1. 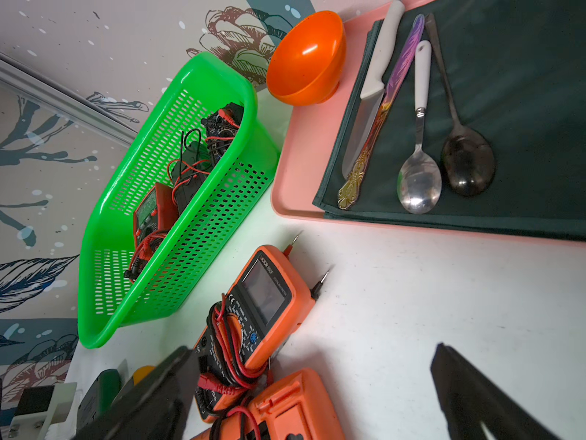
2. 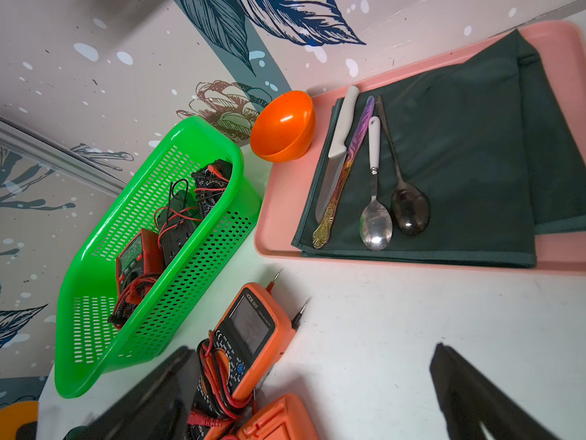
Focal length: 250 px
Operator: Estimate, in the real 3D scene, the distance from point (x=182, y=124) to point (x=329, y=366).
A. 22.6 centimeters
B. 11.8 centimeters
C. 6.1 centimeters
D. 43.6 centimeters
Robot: D.
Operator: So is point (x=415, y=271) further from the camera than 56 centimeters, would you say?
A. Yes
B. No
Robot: B.
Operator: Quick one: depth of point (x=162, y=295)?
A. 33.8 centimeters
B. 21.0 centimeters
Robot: A.
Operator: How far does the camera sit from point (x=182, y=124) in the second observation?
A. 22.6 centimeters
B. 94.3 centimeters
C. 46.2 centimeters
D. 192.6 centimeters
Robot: C.
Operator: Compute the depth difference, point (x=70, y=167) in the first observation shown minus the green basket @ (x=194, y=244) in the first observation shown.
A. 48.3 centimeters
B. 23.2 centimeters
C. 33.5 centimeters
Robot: C.
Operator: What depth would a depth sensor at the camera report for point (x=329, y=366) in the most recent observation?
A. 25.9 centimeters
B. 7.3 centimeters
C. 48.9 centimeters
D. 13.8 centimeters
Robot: A.
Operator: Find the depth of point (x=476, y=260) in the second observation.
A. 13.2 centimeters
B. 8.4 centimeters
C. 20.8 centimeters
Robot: C.
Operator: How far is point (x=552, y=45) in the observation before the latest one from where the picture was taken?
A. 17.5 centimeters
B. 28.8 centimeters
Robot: A.
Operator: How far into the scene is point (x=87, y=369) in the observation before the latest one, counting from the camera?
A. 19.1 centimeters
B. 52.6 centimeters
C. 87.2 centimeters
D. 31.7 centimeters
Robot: B.
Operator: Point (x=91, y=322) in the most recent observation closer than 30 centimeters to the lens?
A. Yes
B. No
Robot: B.
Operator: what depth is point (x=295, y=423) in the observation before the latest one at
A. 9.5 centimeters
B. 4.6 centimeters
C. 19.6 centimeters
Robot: C.
